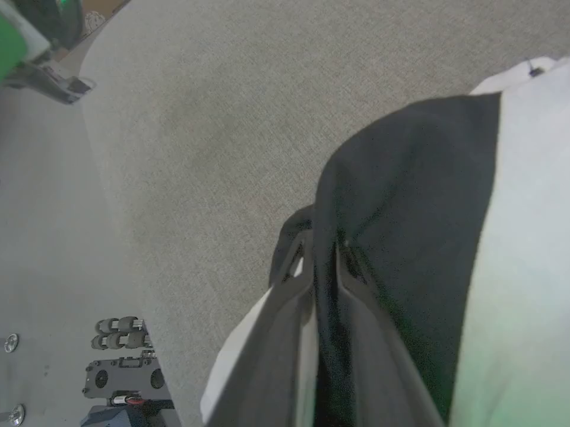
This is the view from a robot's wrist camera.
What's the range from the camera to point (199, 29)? Looks like 31.6 centimetres.
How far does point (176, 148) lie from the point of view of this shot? That's 24.4 centimetres.
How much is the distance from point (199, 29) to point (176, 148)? Just about 16.2 centimetres.
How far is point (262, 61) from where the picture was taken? The camera is 24.7 centimetres from point (262, 61).
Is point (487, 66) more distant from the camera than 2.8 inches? Yep
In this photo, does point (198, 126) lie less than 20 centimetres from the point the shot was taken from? Nope
